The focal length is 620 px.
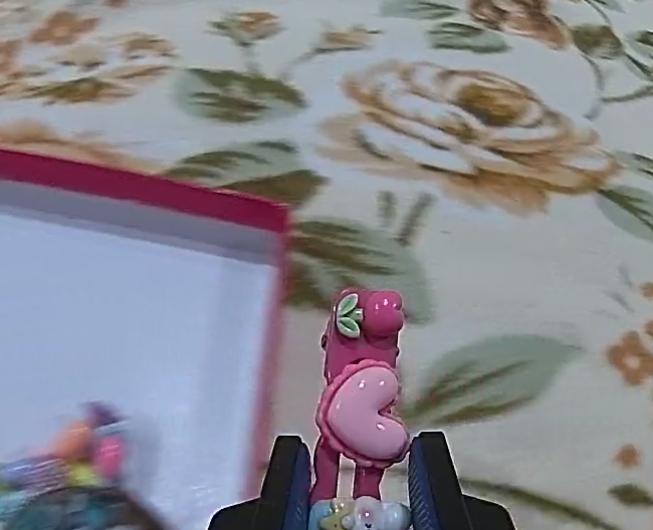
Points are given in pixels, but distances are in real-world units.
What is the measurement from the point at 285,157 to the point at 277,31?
100 mm

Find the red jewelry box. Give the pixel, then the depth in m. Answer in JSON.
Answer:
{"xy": [47, 170], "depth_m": 0.214}

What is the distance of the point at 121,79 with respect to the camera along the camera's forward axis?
292mm

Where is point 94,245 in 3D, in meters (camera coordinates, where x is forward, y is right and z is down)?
(0.223, -0.087, -0.008)

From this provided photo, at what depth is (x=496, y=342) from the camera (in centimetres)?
23.4

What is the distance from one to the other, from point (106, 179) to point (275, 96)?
0.362ft

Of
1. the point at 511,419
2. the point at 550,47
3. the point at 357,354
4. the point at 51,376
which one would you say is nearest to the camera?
the point at 357,354

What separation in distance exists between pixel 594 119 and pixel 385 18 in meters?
0.143

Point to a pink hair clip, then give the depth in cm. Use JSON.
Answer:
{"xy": [358, 412], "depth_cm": 11.9}

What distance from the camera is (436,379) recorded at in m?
0.221

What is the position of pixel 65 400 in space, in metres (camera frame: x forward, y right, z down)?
(0.184, -0.084, 0.042)

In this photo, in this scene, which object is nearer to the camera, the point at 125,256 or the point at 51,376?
the point at 51,376

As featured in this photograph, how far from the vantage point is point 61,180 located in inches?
8.56

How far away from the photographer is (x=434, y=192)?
0.912 feet

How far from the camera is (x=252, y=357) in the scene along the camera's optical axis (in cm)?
21.0

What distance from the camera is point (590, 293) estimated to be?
10.11 inches

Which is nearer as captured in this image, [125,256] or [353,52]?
[125,256]

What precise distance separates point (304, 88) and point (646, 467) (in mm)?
236

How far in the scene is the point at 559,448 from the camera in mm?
208
